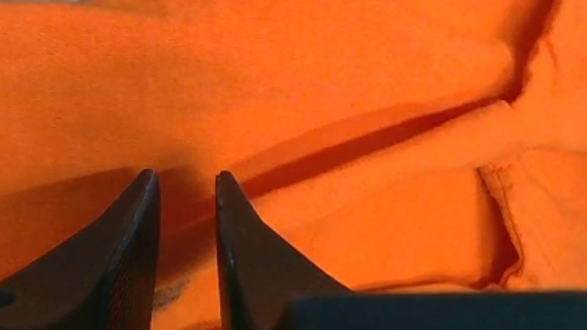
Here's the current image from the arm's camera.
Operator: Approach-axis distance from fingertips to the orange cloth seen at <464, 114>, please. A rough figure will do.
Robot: 36 mm
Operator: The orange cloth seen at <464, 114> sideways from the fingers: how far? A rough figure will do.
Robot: right by 84 mm
